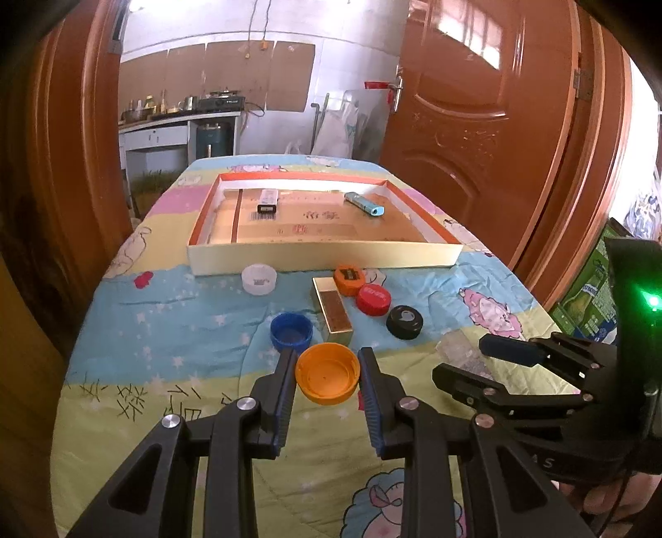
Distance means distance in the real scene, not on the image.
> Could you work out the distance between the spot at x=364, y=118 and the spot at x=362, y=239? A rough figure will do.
around 164cm
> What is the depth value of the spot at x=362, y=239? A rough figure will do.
around 30cm
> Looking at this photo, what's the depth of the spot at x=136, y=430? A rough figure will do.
around 10cm
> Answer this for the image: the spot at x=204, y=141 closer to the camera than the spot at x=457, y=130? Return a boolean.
false
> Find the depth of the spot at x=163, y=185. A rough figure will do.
around 148cm
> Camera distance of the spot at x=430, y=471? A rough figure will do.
around 5cm
